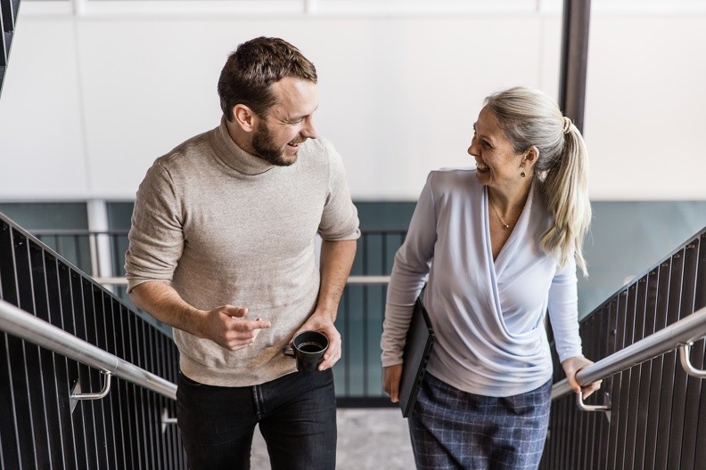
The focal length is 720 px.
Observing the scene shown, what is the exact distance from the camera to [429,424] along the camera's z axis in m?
1.93

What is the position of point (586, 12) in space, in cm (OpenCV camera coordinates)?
(111, -105, 342)

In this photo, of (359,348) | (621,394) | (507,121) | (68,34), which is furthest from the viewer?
(359,348)

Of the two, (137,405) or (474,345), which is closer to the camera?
(474,345)

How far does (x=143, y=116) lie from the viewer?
4.12m

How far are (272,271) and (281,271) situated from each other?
0.03 meters

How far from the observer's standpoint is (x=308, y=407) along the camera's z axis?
1974mm

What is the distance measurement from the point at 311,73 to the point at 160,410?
163cm

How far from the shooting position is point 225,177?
5.71ft

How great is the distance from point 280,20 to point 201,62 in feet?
1.64

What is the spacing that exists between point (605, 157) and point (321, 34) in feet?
5.75

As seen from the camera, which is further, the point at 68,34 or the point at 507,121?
the point at 68,34

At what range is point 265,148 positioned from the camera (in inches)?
66.4

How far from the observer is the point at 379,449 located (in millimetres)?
3760

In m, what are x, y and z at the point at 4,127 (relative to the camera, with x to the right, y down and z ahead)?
(-2.00, -0.62, 4.16)

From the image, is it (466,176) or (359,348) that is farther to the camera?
(359,348)

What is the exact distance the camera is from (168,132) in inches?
165

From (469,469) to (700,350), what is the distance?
2.21 ft

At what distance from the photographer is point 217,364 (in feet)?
6.15

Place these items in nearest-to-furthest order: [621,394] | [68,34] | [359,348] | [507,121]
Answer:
[507,121], [621,394], [68,34], [359,348]

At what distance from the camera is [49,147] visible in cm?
421

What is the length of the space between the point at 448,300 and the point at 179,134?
2.77 metres

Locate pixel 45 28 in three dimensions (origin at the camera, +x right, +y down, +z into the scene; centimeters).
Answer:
(-170, -114, 400)
